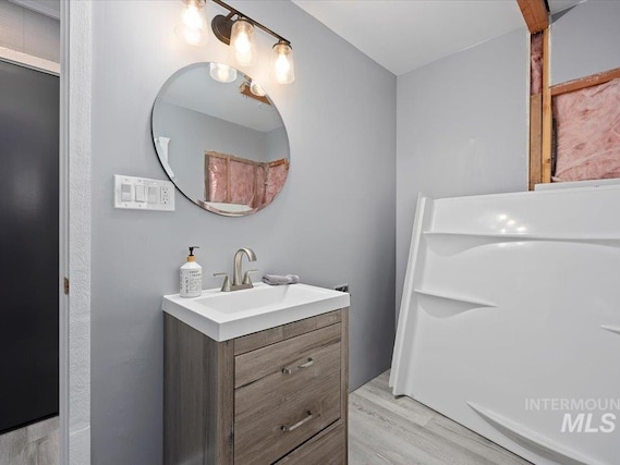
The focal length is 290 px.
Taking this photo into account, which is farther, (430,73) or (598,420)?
(430,73)

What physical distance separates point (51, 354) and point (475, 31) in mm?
3511

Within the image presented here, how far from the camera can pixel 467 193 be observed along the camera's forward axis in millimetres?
2213

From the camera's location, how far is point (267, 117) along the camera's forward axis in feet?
5.27

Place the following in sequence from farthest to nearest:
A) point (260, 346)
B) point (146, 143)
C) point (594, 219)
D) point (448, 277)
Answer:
1. point (448, 277)
2. point (594, 219)
3. point (146, 143)
4. point (260, 346)

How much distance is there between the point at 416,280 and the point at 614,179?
4.05 feet

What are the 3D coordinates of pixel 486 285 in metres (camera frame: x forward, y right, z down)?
(1.75, 1.07, 0.32)

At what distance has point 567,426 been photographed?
4.59 ft

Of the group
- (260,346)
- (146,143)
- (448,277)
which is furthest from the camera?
(448,277)

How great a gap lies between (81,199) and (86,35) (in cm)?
60

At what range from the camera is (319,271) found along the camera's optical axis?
76.0 inches

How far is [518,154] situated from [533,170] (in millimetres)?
151

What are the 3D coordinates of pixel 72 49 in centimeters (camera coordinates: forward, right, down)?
(104, -85, -65)

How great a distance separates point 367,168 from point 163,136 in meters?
1.51

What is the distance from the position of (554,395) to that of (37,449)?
2.71 metres

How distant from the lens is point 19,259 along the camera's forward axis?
1.69 metres

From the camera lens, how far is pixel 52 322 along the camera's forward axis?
1824mm

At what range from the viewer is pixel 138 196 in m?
1.17

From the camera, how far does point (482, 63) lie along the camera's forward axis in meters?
2.14

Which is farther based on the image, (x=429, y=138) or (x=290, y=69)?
(x=429, y=138)

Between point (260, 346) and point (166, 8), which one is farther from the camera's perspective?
point (166, 8)

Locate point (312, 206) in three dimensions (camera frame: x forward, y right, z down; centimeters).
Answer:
(187, 2, -17)

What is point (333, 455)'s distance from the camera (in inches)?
49.8
